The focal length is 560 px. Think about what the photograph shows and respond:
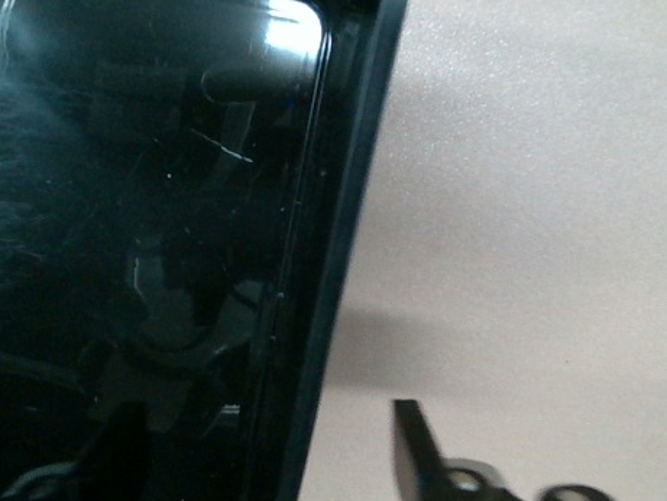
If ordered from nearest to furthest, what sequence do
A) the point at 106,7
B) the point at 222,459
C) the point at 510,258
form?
1. the point at 106,7
2. the point at 510,258
3. the point at 222,459

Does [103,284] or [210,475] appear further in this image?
[210,475]

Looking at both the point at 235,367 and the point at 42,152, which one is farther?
the point at 235,367

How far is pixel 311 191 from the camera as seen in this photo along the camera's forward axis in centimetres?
17.3

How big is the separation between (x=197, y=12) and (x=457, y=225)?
0.346 ft

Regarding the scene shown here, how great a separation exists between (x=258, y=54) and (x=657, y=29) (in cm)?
12.0

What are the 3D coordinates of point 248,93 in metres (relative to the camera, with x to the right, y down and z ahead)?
(-0.027, -0.049, 0.172)

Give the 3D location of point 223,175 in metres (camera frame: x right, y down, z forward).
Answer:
(-0.036, -0.024, 0.180)

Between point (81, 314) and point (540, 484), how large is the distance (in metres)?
0.176

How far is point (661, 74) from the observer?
0.171 m

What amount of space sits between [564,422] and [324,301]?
0.429 feet

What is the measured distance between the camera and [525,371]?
0.654 feet

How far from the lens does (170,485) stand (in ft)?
0.697

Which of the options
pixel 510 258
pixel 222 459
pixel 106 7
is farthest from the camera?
pixel 222 459

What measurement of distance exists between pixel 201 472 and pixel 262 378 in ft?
0.150

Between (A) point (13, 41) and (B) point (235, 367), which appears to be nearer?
(A) point (13, 41)

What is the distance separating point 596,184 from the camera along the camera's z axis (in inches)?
7.11

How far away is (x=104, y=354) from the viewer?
0.649 ft

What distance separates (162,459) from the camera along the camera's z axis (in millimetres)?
210

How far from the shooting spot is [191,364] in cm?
19.9

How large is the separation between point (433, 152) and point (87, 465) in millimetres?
128

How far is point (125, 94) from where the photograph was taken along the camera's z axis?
0.564 ft

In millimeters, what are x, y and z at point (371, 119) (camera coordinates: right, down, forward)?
(7, -24, 101)
